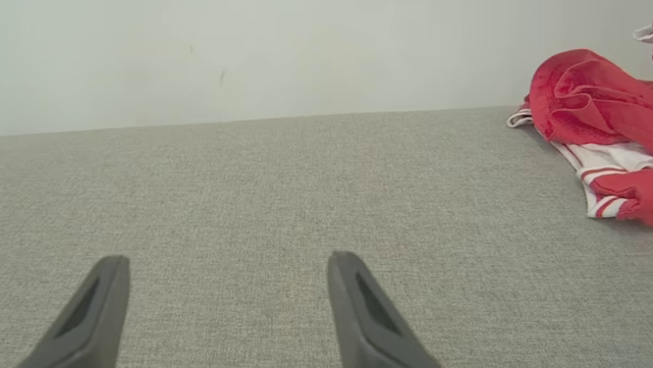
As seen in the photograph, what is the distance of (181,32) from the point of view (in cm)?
60.5

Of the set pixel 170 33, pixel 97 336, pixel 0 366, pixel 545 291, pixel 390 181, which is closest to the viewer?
pixel 97 336

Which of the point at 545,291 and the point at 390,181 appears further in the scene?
the point at 390,181

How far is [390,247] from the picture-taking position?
0.877 feet

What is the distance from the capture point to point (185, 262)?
0.828ft

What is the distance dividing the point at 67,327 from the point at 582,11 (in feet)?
2.15

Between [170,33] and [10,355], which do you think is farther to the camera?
[170,33]

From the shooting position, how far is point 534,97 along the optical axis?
1.357 feet

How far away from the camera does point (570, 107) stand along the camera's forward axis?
15.04 inches

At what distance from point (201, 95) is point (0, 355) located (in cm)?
47.7

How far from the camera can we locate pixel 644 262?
26.3cm

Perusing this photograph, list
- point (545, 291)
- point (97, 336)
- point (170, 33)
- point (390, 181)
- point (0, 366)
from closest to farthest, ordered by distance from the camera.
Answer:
point (97, 336)
point (0, 366)
point (545, 291)
point (390, 181)
point (170, 33)

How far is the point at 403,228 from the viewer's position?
283mm

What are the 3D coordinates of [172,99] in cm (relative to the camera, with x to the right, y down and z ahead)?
(-19.6, -10.9, 63.6)

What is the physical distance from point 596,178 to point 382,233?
0.13 metres

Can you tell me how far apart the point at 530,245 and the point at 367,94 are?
40.1 centimetres

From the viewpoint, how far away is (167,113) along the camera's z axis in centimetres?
64.3

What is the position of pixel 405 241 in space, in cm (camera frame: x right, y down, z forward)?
(4.2, 3.0, 27.3)

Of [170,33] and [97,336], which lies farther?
[170,33]

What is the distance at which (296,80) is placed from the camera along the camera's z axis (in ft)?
2.08

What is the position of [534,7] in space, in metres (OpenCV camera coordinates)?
(0.222, -0.189, 0.611)

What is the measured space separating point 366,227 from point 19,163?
0.28m

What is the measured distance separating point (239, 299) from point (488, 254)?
5.03 inches
